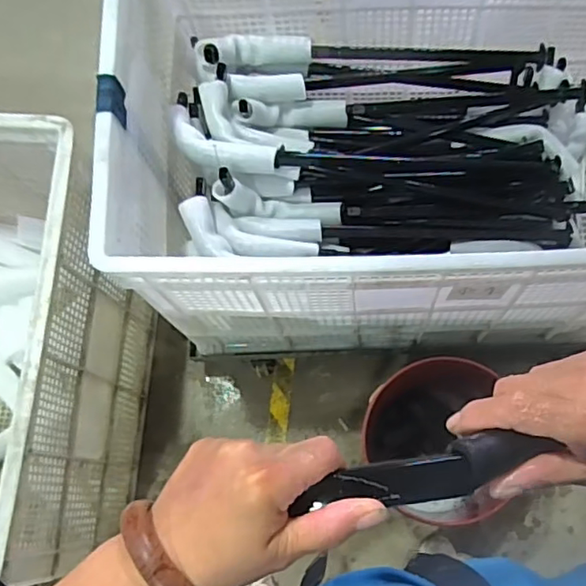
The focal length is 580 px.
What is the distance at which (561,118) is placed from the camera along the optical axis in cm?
151.8

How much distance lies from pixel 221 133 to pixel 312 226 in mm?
257

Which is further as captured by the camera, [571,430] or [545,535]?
[545,535]

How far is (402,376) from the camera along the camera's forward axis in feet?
3.354

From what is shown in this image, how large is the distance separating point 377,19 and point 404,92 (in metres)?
0.193

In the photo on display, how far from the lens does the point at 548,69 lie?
1389 mm

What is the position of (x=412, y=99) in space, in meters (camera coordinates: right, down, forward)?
(0.313, -0.472, 1.523)

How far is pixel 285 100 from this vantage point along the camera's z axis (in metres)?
1.359

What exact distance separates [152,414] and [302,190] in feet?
2.221

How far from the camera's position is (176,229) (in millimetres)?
1261

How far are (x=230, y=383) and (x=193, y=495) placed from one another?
1200 mm

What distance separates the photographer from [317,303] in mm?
1054

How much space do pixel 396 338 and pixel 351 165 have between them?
0.399 meters

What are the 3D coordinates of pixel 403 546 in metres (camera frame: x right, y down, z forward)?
(0.260, 0.598, 1.268)

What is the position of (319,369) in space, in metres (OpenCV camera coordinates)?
(0.073, 0.198, 1.448)

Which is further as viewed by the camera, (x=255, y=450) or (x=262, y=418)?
(x=262, y=418)

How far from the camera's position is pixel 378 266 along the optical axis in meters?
0.875

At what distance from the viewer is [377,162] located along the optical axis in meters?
1.270

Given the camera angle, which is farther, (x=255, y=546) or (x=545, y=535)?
(x=545, y=535)

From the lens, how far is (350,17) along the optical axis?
1362 mm

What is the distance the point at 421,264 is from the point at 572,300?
382 mm
